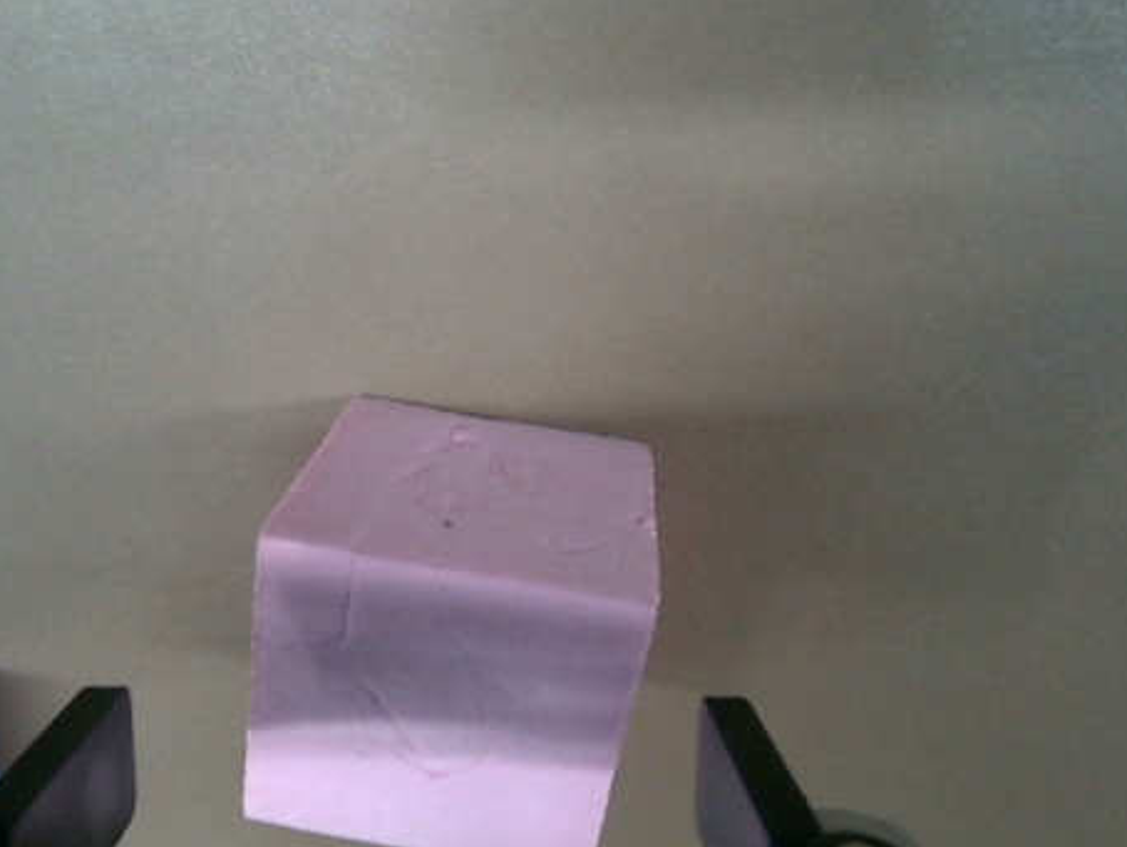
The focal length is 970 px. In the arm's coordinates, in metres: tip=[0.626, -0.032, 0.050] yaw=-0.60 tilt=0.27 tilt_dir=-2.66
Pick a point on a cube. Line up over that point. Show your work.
Cube: at (453, 634)
Spot straight below the gripper: (416, 747)
Error right in the image ≈ 0.007 m
Error up in the image ≈ 0.024 m
Image right, in the arm's axes = (cos(yaw), sin(yaw)) = (cos(-0.60), sin(-0.60)) = (0.825, -0.565)
Image up, in the arm's axes = (-sin(yaw), cos(yaw)) = (0.565, 0.825)
Move = error right × image right + error up × image up = 0.007 × (0.825, -0.565) + 0.024 × (0.565, 0.825) = (0.019, 0.016) m
Target = tip + move = (0.626, -0.032) + (0.019, 0.016) = (0.645, -0.016) m
Length of the move = √(0.019² + 0.016²) = 0.025 m
Lined up already (within 0.02 m)? 0.025 ≥ 0.02, so no
